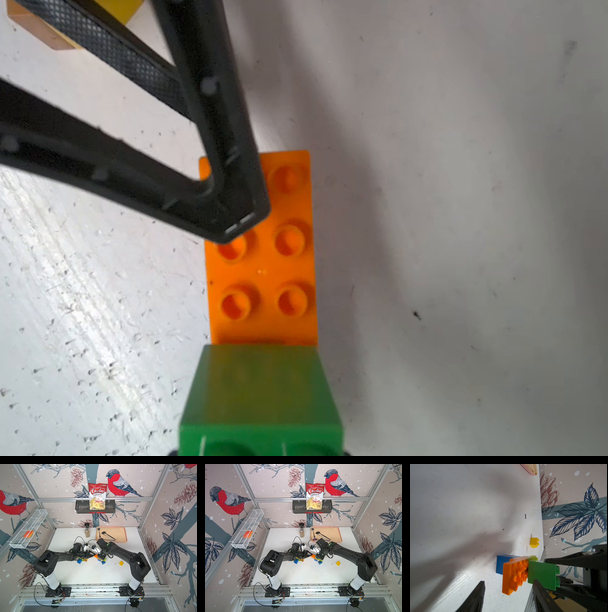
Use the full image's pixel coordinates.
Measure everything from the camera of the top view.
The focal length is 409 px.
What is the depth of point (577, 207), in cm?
17.5
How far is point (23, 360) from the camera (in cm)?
18.0
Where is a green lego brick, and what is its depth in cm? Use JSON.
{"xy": [259, 447], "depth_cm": 7.1}
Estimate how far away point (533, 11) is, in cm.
16.7
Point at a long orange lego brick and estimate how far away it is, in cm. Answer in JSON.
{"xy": [262, 283], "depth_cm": 10.5}
